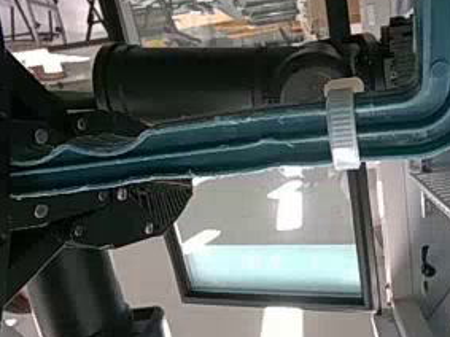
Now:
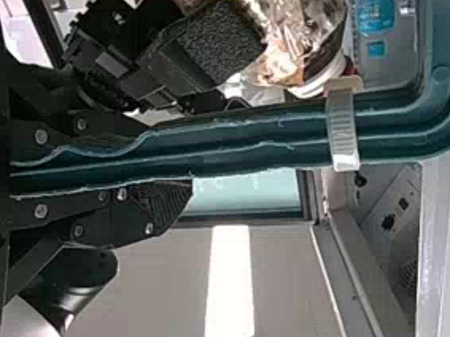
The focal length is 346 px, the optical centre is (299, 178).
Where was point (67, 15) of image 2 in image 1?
hidden
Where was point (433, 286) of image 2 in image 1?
out of view
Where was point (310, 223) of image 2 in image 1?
[372, 312]
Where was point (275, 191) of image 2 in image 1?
[334, 274]
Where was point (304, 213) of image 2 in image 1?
[365, 301]
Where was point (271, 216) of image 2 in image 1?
[328, 302]
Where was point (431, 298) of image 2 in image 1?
out of view
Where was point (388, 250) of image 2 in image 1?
out of view
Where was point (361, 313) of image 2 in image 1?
out of view
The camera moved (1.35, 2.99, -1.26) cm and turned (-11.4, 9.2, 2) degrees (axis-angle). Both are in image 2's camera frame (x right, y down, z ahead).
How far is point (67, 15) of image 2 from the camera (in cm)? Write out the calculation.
Match in image 1: hidden, so can't triangulate
Depth by eye ≈ 76.7 cm
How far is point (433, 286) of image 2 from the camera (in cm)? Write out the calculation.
Match in image 1: out of view, so can't triangulate
Depth by eye ≈ 30.8 cm
